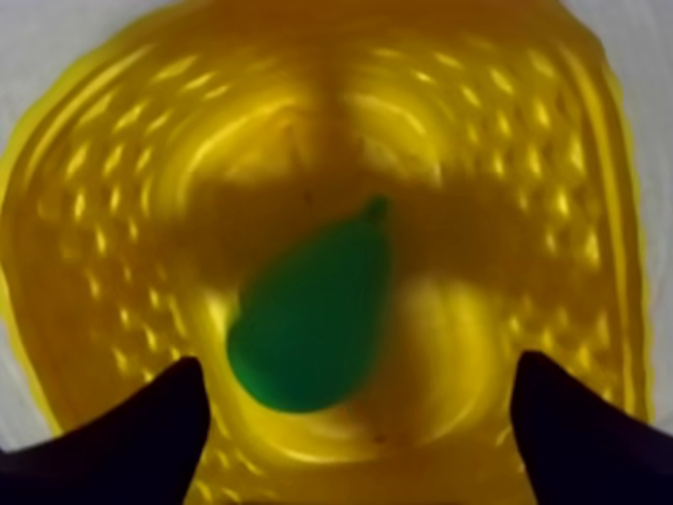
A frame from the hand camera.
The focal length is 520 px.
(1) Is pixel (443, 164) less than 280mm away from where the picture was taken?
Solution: Yes
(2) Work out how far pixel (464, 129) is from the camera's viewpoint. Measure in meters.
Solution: 0.211m
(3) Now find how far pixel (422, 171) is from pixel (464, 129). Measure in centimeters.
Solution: 2.6cm
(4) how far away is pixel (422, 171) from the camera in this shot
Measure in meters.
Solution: 0.221m
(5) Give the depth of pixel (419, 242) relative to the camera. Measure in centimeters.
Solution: 22.8cm
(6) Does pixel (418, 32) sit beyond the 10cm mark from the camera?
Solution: Yes
